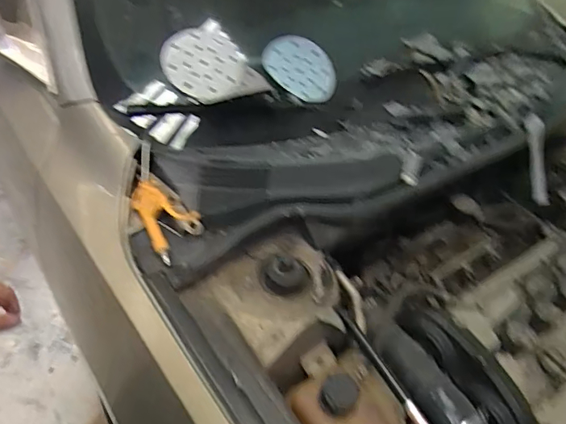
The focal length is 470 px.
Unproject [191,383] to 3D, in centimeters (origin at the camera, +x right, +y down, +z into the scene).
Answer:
(-12.2, 22.9, 63.2)

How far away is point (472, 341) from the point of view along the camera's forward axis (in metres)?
0.821

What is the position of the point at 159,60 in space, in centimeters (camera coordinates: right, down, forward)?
(-23.4, -28.7, 89.4)

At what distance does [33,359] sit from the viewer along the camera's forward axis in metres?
1.496

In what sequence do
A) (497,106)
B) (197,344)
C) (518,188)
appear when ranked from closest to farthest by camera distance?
(197,344) → (497,106) → (518,188)

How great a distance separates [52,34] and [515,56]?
1.213 m

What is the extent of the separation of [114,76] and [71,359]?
985 millimetres

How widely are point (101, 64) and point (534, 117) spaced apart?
1.000 m

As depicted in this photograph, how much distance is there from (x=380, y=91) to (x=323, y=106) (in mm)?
197

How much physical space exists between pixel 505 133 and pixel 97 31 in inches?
35.96

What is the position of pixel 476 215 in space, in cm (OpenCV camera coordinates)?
(44.5, 0.8, 108.5)

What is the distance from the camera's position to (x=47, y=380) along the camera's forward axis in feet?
4.754

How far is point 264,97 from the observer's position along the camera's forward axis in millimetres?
886

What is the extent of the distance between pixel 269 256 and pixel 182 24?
499 millimetres

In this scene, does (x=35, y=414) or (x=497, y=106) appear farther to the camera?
(x=35, y=414)

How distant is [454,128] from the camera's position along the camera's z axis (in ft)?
3.507

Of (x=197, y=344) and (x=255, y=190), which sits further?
(x=255, y=190)

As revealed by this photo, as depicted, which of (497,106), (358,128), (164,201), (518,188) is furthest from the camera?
(518,188)

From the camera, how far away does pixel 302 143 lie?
3.051 ft

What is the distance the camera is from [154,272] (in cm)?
73.0

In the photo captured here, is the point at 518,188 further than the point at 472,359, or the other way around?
the point at 518,188

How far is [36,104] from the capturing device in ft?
3.037

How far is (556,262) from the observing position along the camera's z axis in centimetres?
102.5
